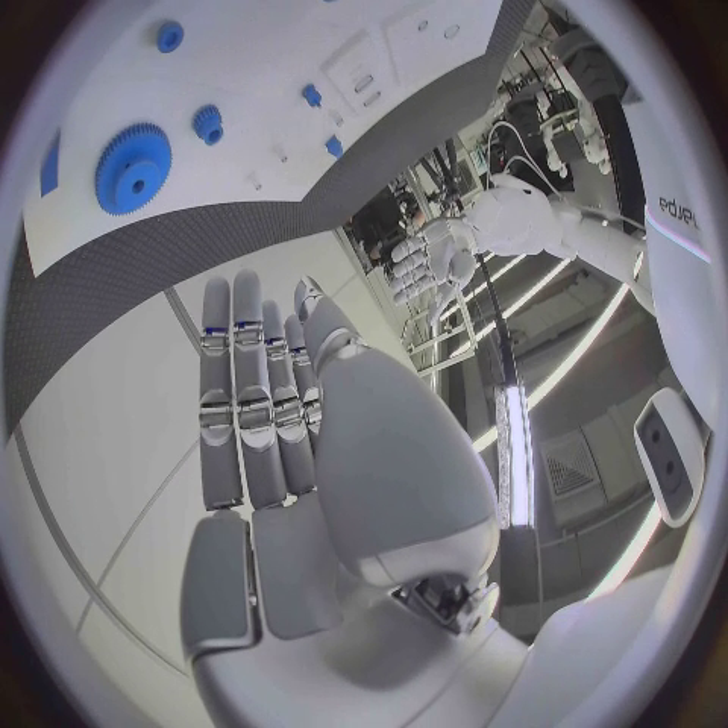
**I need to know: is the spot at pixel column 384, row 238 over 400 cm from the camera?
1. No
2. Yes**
1.

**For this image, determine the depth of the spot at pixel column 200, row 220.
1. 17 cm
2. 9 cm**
1.

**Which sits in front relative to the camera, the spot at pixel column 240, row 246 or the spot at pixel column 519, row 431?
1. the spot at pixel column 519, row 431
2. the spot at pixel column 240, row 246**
2.

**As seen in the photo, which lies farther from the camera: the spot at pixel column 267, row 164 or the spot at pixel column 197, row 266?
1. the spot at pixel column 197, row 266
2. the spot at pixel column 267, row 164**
1.

